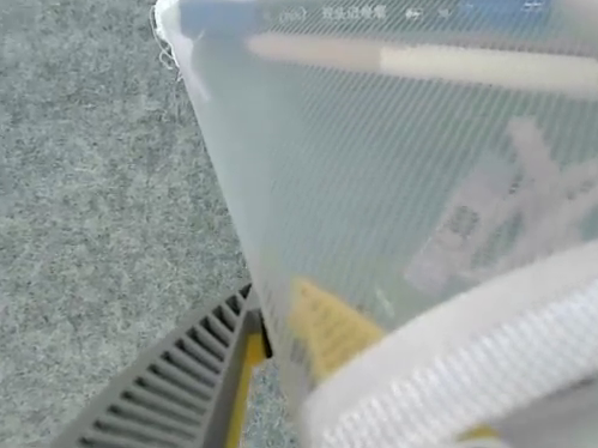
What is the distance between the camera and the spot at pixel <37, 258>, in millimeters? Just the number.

297

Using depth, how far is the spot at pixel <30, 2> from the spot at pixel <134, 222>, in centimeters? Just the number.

14.5

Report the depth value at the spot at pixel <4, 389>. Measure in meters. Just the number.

0.293

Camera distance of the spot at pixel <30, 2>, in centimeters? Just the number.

31.3

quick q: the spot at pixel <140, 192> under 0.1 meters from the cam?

Nope

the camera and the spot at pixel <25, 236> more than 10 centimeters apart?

Yep

